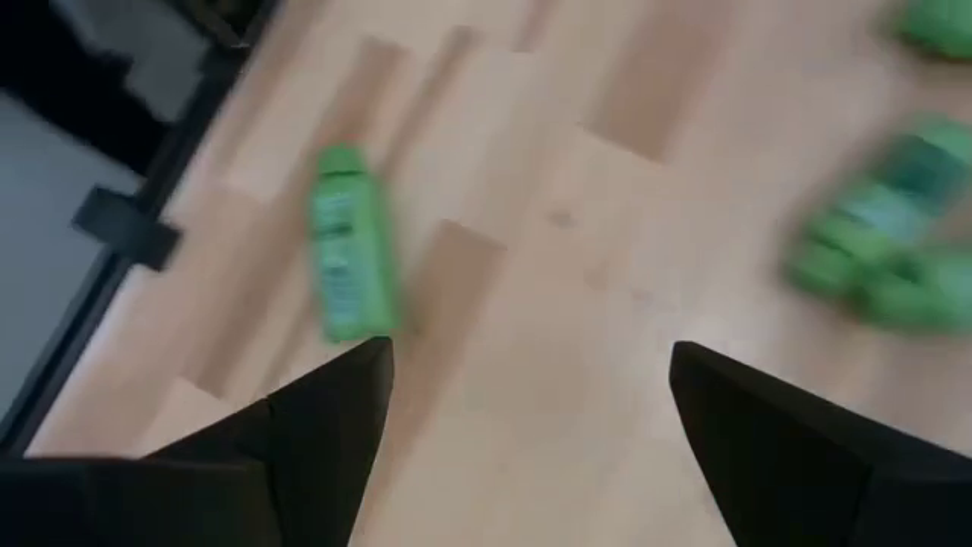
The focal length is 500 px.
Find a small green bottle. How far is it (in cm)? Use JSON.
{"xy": [350, 215], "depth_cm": 24.0}
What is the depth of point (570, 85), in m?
0.267
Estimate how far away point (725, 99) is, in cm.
26.0
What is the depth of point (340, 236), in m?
0.238
